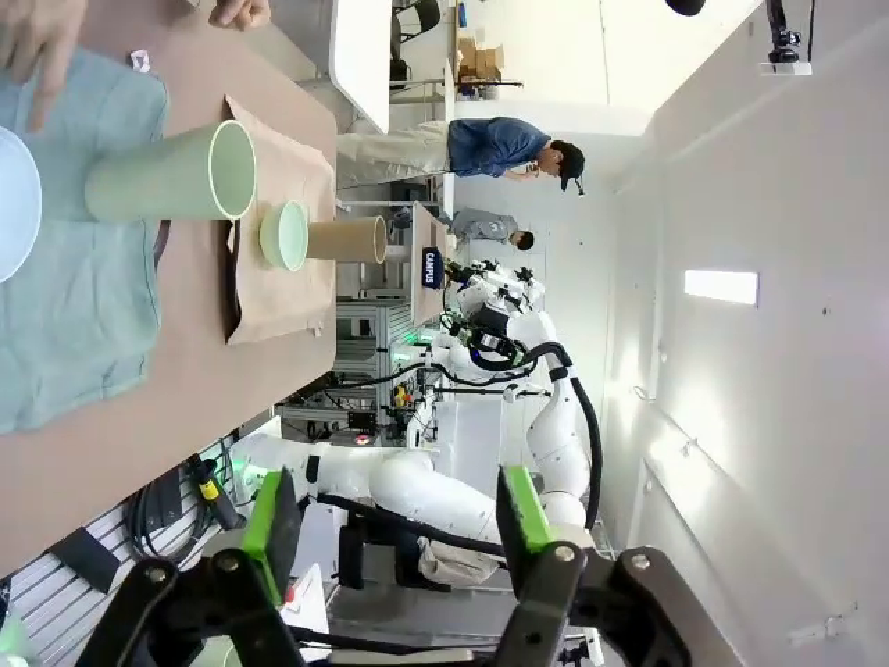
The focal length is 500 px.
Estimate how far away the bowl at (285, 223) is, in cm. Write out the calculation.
Actual size ≈ 10.0 cm
Opposite edges: (284, 204), (284, 268)
Size in pixels = 268 - 204 = 64 px
Depth = focal length * actual size / size in pixels = 500 * 10.0 / 64 = 78.1 cm
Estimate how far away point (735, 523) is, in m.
2.406
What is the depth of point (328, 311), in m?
1.110
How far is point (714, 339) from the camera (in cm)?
298.2
